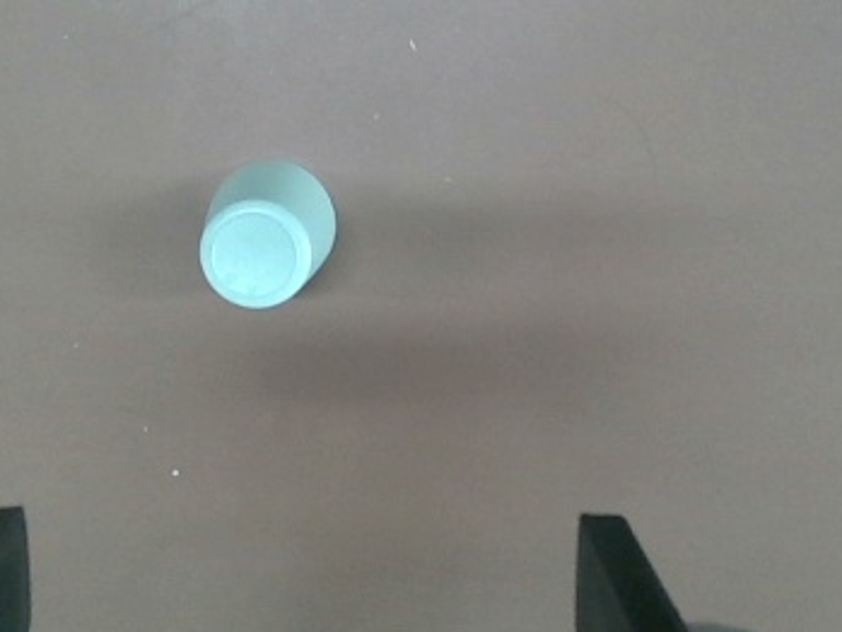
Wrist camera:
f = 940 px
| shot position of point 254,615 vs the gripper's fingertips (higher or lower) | lower |
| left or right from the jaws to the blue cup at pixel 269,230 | left |
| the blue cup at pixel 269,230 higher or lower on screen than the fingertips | higher |
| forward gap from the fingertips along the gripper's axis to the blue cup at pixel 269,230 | 300 mm |
